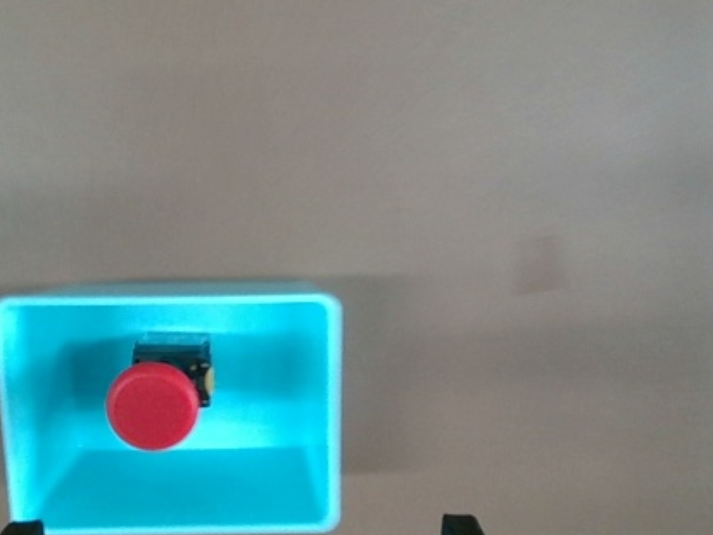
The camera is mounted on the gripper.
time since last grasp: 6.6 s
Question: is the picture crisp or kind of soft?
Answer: it's a bit soft and grainy, without much fine detail.

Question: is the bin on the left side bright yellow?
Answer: no, it's bright cyan blue

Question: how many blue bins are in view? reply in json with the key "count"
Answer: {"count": 1}

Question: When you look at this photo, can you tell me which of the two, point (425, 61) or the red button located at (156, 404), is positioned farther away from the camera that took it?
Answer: Point (425, 61) is further away.

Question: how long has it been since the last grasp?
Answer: 6.6 seconds

